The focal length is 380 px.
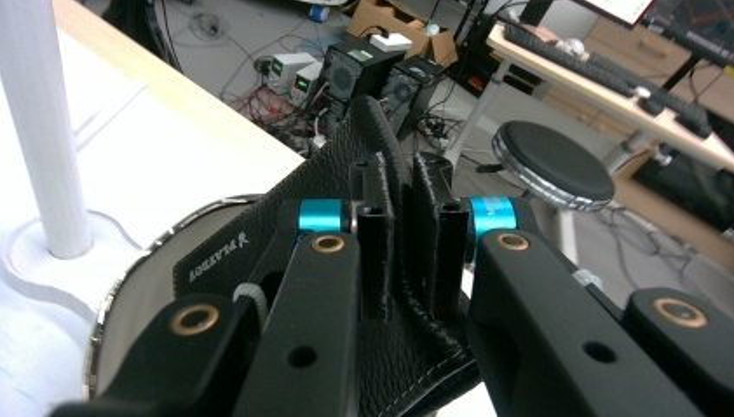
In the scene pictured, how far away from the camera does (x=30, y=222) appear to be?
218 mm

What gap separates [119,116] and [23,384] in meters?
0.229

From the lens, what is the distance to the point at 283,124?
1504 mm

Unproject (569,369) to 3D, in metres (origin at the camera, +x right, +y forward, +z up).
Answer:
(0.026, 0.049, -0.021)

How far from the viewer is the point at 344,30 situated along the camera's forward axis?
265.5cm

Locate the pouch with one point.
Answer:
(271, 205)

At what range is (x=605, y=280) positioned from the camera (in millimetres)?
1470

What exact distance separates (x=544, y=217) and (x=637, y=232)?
0.586 meters

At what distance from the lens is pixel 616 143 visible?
1468 millimetres

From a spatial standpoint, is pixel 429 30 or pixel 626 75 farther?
pixel 429 30

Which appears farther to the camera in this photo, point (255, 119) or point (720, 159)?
point (255, 119)

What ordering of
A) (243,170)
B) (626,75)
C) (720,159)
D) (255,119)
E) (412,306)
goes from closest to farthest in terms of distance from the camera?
(412,306), (243,170), (720,159), (626,75), (255,119)

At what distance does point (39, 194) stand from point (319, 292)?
0.644 feet

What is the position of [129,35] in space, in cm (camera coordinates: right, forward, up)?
(-72.2, 114.1, 52.5)

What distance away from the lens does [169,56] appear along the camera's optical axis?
1247mm

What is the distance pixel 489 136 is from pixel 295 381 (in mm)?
2189

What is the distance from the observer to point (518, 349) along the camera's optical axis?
0.062 meters

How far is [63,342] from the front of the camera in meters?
0.193
